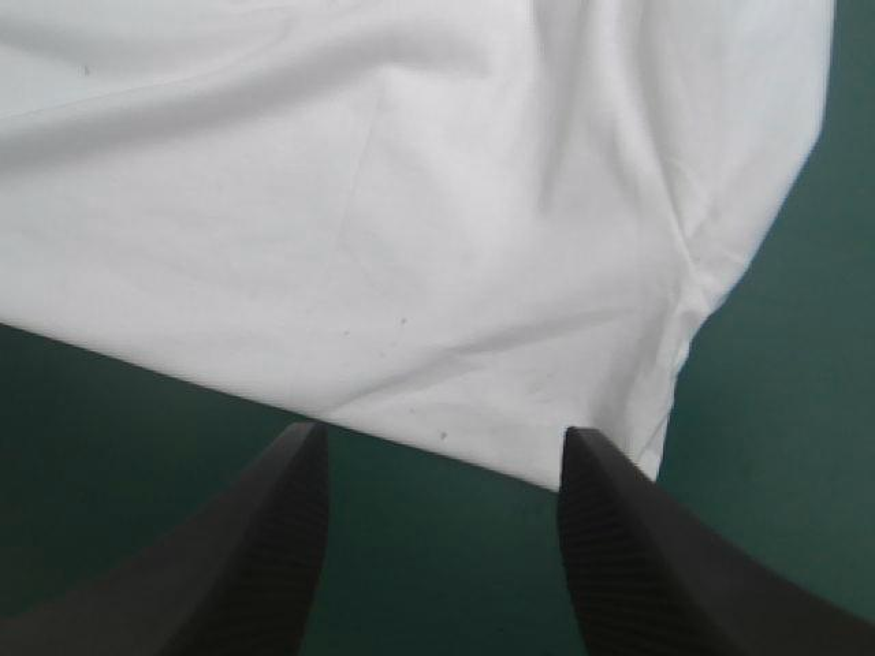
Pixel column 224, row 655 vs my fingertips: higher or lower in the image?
Lower.
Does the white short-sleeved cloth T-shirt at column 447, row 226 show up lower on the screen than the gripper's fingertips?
No.
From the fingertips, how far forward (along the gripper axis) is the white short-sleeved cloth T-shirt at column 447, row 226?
Approximately 16.8 centimetres.
